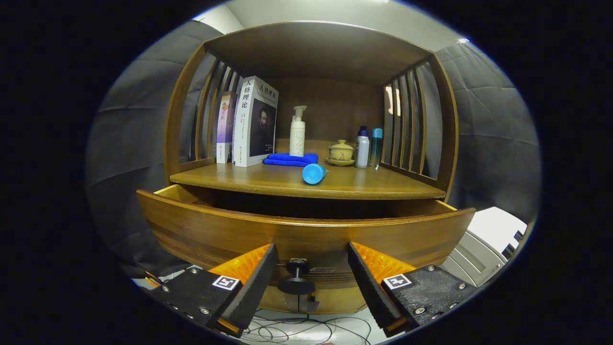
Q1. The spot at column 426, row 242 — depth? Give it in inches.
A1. 5.5 in

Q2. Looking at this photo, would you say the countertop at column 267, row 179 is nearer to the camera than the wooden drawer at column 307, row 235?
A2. No

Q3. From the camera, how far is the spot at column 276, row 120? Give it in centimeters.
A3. 51.5 cm

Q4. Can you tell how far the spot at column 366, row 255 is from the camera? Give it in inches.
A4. 4.5 in

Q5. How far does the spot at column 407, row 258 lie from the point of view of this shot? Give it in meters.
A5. 0.145 m

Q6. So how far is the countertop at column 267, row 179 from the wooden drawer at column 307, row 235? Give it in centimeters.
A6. 14.5 cm

